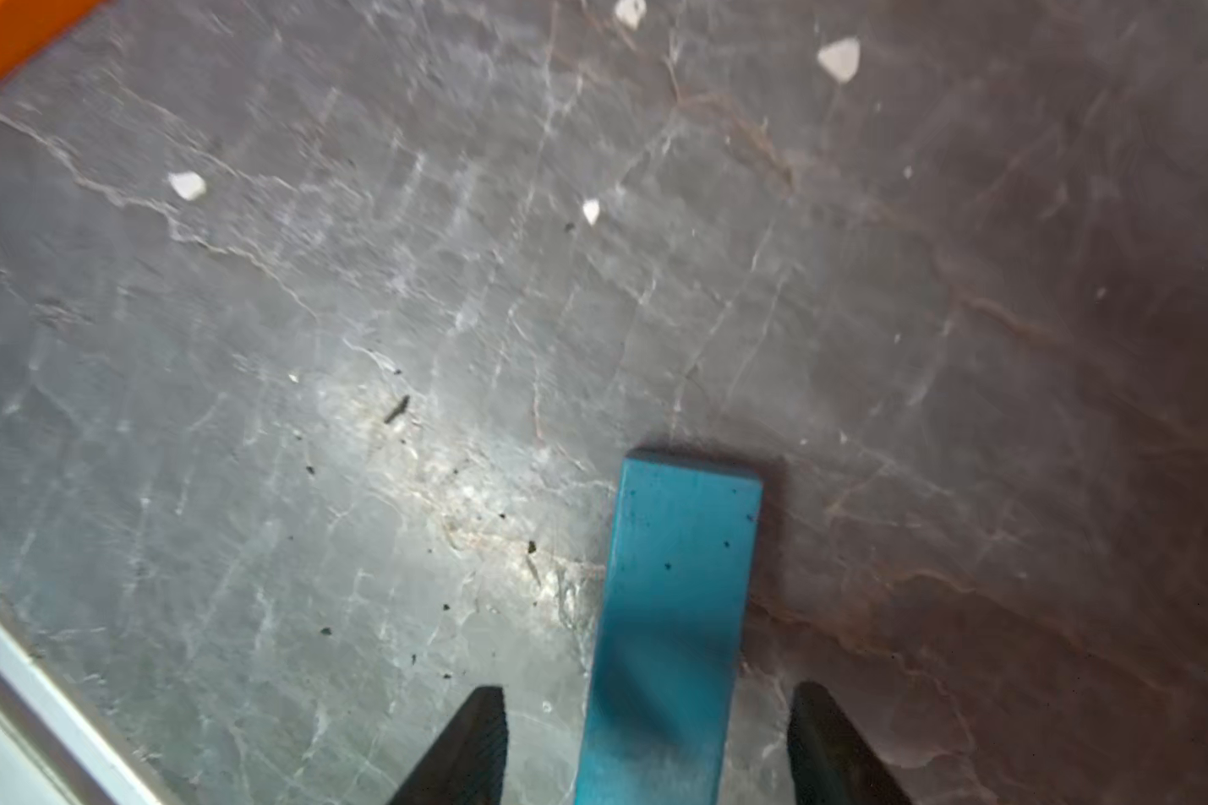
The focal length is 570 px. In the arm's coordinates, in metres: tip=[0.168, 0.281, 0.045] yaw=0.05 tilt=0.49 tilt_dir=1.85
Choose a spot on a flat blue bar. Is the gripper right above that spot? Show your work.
Flat blue bar: at (665, 678)
Where the gripper would land: (657, 664)
Offset right in the image ≈ 0.001 m
Offset up in the image ≈ -0.003 m
Image right, in the arm's axes = (cos(yaw), sin(yaw)) = (cos(0.05), sin(0.05)) = (0.999, 0.050)
Image up, in the arm's axes = (-sin(yaw), cos(yaw)) = (-0.050, 0.999)
Move = offset right * image right + offset up * image up = 0.001 * (0.999, 0.050) + (-0.003) * (-0.050, 0.999) = (0.001, -0.003) m
New position = tip + move = (0.168, 0.281) + (0.001, -0.003) = (0.169, 0.278) m
Distance to move = sqrt(0.001^2 + (-0.003)^2) = 0.003 m
Lined up (within 0.02 m)? 0.003 < 0.02, so yes
